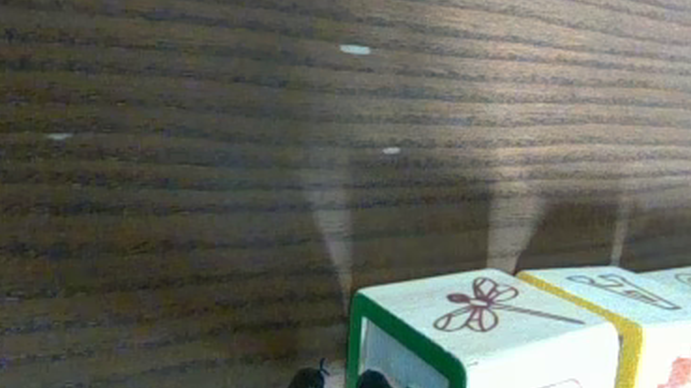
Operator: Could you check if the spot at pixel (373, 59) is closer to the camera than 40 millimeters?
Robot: Nope
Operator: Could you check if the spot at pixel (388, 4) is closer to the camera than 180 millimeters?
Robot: Yep
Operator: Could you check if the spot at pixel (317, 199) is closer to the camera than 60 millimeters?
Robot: Nope
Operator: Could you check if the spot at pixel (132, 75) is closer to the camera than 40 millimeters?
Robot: Nope
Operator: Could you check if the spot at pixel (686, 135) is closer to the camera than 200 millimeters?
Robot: Yep
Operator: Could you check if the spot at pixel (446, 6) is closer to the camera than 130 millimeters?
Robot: Yep
